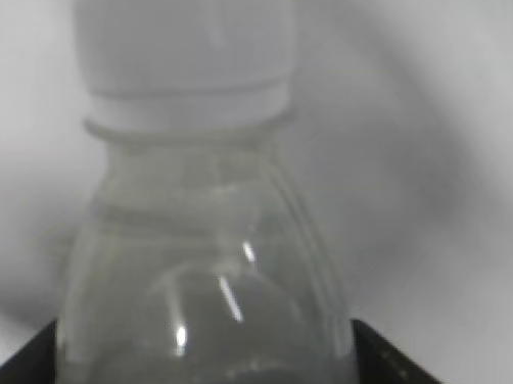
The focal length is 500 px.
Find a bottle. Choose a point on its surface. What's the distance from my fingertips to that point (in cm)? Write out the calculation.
Where the fingertips would meet: at (205, 353), depth ≈ 12.0 cm
Bottle: at (227, 234), depth ≈ 12.3 cm
Ahead = object depth - fingertip depth = 12.3 - 12.0 = 0.3 cm
Right of the fingertips ≈ 0.5 cm
Down from the fingertips ≈ -2.9 cm
Total distance = √(ahead² + right² + down²) = √(0.3² + 0.5² + (-2.9)²) = 3.0 cm
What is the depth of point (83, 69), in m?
0.104
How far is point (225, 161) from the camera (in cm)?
11.5
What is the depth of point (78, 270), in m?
0.123
